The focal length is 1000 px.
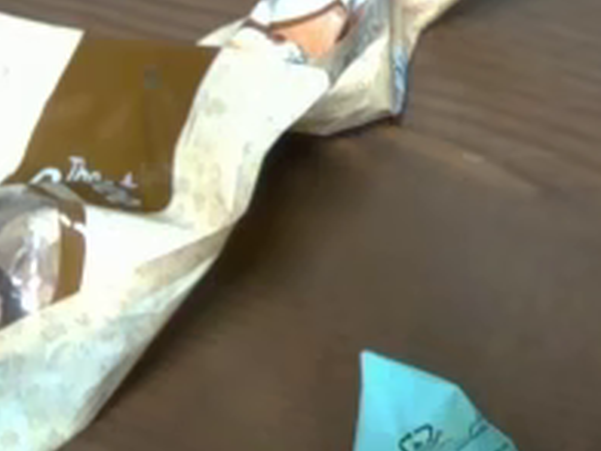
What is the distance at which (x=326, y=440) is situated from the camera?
26.2cm

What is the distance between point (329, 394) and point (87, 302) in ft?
0.223

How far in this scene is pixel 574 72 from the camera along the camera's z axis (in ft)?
1.184

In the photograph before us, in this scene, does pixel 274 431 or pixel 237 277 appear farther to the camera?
pixel 237 277

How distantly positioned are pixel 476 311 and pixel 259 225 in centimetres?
7.2

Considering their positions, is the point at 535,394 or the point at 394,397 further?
the point at 535,394

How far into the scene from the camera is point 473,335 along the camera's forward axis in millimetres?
282

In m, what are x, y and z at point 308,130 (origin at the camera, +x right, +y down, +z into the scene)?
(0.004, -0.032, 0.337)

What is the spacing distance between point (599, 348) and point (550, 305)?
20 mm

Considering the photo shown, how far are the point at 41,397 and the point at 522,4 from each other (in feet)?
0.791

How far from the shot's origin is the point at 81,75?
322 millimetres

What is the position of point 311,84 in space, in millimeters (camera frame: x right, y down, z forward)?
(3, -35, 251)

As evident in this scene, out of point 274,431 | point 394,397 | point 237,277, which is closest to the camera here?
point 394,397

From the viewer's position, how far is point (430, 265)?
0.983ft

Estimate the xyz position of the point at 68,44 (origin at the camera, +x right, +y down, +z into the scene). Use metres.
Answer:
(-0.071, -0.058, 0.327)

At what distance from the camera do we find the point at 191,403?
27.0cm

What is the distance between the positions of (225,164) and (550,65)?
165 millimetres

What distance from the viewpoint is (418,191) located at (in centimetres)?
32.1

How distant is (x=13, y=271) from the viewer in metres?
0.250

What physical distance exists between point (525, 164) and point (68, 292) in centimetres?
15.6

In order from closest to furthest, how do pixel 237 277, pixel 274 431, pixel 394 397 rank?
pixel 394 397
pixel 274 431
pixel 237 277

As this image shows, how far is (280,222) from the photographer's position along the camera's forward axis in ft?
1.026
